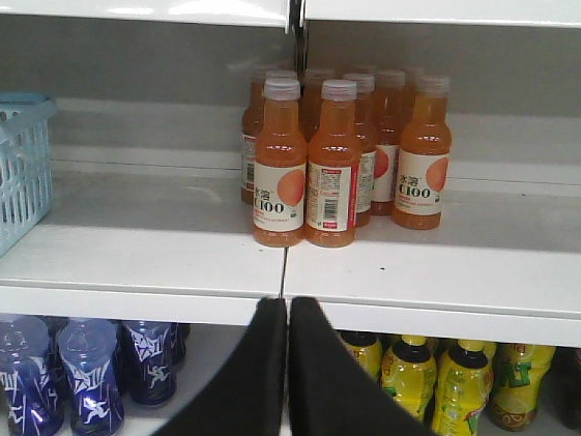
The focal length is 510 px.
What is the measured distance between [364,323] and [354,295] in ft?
0.098

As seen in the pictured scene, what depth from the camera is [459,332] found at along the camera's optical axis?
532mm

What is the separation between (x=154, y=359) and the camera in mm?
755

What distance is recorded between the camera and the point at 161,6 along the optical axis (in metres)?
0.418

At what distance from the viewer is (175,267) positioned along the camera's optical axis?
0.583 meters

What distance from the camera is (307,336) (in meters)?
0.097

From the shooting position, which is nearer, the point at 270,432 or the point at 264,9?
the point at 270,432

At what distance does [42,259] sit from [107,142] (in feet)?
0.996

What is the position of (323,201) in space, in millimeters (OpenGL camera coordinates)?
(40, 20, -612)

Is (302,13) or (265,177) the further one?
(265,177)

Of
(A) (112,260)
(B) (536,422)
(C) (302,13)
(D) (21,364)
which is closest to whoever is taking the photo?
(C) (302,13)

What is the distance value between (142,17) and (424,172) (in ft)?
1.295

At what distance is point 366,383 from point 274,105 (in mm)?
518

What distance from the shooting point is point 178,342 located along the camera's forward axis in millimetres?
831

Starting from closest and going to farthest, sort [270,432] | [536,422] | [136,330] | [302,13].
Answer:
[270,432], [302,13], [136,330], [536,422]

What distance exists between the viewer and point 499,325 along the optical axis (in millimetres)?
528

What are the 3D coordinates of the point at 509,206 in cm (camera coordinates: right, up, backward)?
(32.7, 1.7, -77.7)

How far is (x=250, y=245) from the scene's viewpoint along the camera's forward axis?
2.081 ft

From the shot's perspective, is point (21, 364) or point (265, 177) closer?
point (265, 177)

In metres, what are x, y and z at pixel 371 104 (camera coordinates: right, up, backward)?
(0.101, 0.142, -0.641)

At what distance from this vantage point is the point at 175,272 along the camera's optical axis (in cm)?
57.4

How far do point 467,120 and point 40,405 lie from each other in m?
0.734

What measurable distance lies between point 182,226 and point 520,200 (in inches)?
20.18
